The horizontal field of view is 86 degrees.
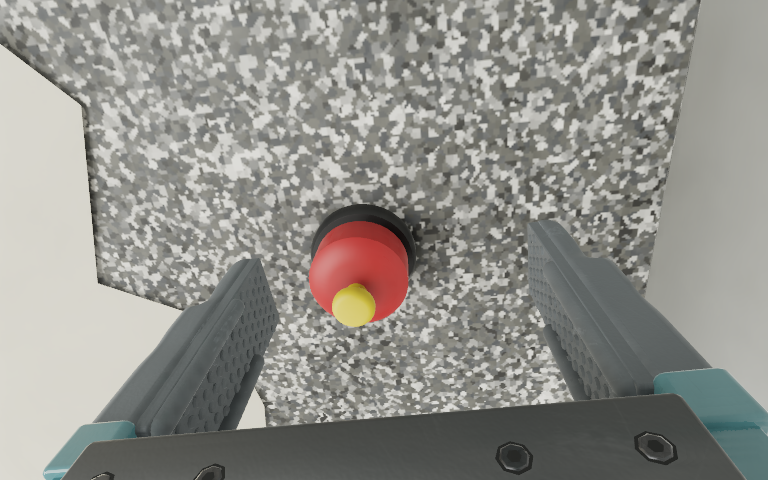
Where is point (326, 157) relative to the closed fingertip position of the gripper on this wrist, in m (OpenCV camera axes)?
(-0.037, -0.060, 0.088)

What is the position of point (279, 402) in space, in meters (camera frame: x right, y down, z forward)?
(-0.082, 0.128, 0.328)

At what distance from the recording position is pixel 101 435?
82 mm

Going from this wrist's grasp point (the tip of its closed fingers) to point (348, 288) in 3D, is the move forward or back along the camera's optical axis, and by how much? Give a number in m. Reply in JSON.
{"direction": "forward", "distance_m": 0.055}

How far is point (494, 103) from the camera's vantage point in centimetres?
22.4

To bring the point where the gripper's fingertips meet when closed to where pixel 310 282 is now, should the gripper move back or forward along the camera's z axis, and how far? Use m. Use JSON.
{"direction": "forward", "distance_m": 0.081}

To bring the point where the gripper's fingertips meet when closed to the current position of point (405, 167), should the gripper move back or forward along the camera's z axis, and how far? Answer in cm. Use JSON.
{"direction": "forward", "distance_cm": 8.9}

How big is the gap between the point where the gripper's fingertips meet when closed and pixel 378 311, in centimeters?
8.7

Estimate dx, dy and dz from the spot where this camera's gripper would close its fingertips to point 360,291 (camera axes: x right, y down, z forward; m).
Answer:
(-0.016, 0.013, 0.053)

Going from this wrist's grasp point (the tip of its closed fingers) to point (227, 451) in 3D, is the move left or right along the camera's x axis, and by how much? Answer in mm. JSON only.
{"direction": "left", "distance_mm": 28}

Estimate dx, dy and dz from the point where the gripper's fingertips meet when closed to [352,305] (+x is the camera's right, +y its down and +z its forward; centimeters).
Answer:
(-2.0, 2.0, 5.4)

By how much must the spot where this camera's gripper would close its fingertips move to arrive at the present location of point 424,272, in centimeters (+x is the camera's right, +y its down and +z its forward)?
(2.2, 0.9, 11.8)

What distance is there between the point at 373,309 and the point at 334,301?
0.020 meters

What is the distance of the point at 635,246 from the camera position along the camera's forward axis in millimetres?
257

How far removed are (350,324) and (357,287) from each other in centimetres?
2.0

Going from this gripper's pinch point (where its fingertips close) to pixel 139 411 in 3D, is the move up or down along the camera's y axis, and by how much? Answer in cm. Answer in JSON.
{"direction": "down", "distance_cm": 2.4}

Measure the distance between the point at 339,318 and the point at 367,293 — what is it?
0.064ft

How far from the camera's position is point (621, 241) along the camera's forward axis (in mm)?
256

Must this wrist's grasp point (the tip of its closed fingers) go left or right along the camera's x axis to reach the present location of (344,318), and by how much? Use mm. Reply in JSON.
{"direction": "left", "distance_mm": 24}

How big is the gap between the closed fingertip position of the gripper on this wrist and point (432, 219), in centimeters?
10.8
